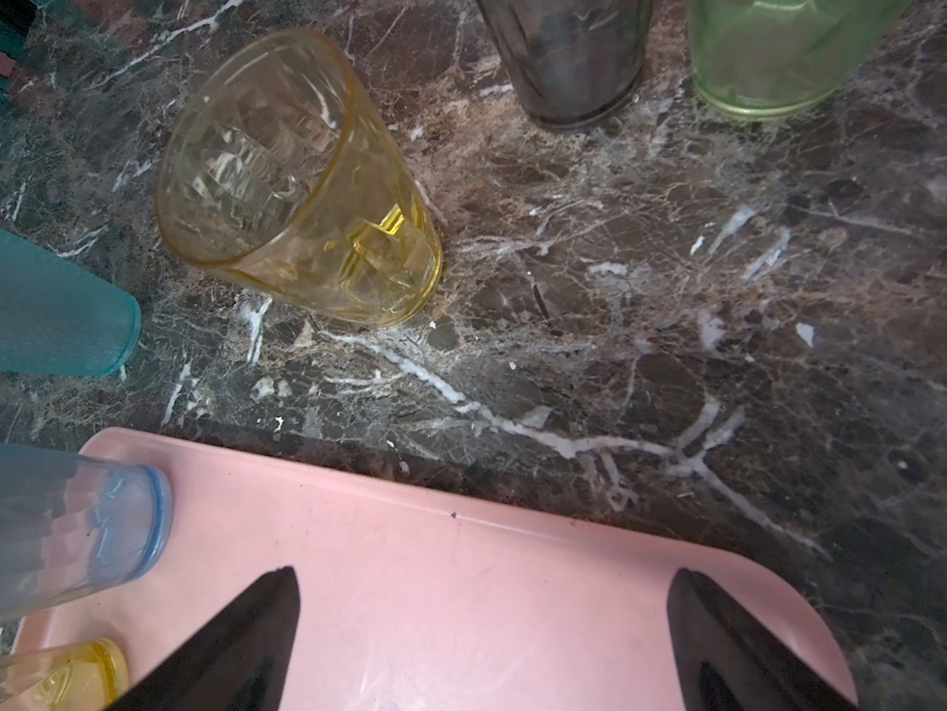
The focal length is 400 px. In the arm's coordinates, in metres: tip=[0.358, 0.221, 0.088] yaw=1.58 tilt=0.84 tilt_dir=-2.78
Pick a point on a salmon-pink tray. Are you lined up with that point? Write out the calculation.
Salmon-pink tray: pixel (469, 584)
Going straight down, the gripper lands at: (540, 556)
Offset right in the picture ≈ -0.030 m
Offset up in the picture ≈ -0.011 m
Picture right, in the arm's axes = (cos(yaw), sin(yaw)) = (cos(1.58), sin(1.58)) = (-0.009, 1.000)
Picture up, in the arm's axes = (-sin(yaw), cos(yaw)) = (-1.000, -0.009)
Move = offset right * picture right + offset up * picture up = -0.030 * (-0.009, 1.000) + (-0.011) * (-1.000, -0.009) = (0.011, -0.030) m
Goal = tip + move = (0.358, 0.221) + (0.011, -0.030) = (0.369, 0.191) m
Length of the move = sqrt(0.011^2 + (-0.030)^2) = 0.032 m
Lined up (within 0.02 m)? 0.032 >= 0.02, so no
